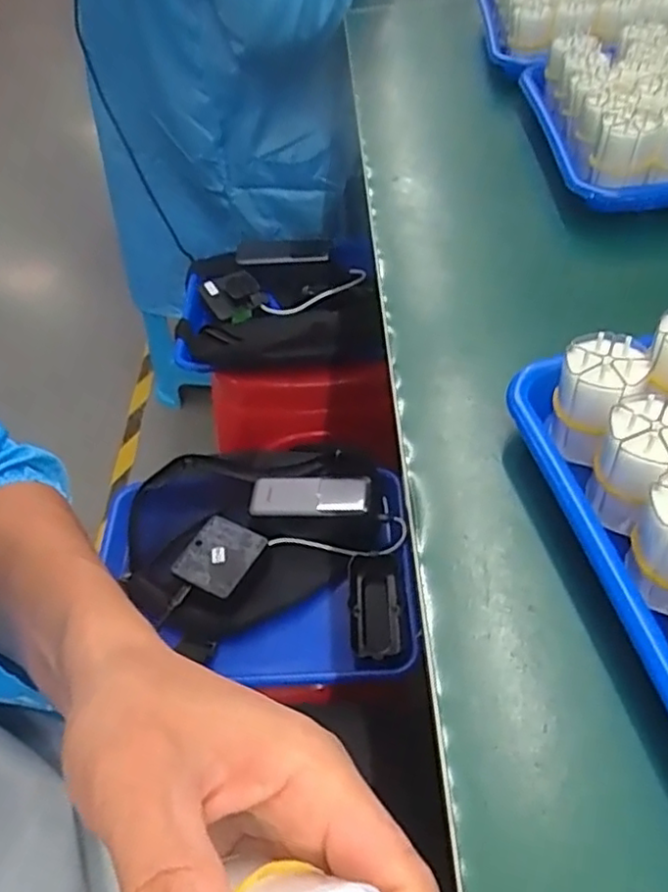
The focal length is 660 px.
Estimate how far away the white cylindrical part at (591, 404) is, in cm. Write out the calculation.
Opposite edges: (613, 333), (577, 465)
Actual size ≈ 6.6 cm
Size in the image = √((613 - 577)² + (465 - 333)²) = 137 px
Distance from the camera = focal length · actual size / size in the image = 660 · 6.6 / 137 = 31.8 cm
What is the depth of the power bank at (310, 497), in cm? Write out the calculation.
Opposite edges: (251, 497), (369, 497)
Actual size ≈ 12.6 cm
Size in the image = 369 - 251 = 118 px
Distance from the camera = focal length · actual size / size in the image = 660 · 12.6 / 118 = 70.5 cm
